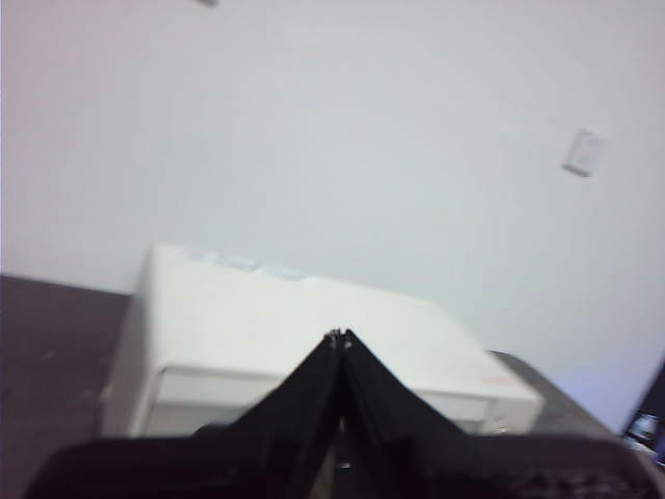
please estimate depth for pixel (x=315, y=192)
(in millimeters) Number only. 843
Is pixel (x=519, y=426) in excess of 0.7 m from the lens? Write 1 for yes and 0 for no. 0
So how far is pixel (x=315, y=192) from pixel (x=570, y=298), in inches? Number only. 30.5
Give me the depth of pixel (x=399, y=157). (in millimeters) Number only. 879
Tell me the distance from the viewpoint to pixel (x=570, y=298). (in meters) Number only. 1.219
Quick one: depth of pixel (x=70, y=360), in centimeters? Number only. 57.3
